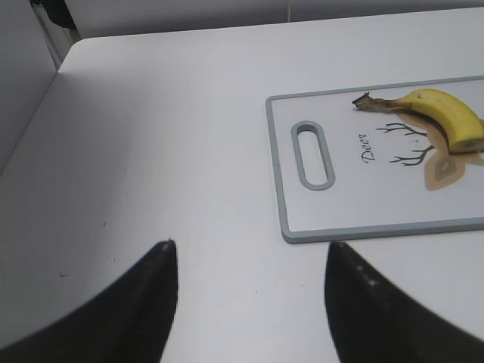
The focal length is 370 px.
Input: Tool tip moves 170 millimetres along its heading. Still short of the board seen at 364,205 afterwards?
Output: yep
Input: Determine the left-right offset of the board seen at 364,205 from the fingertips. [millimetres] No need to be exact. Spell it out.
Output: right one hundred twenty-three millimetres
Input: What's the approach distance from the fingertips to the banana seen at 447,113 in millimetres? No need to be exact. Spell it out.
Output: three hundred thirty millimetres
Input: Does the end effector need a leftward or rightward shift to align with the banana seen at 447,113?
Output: right
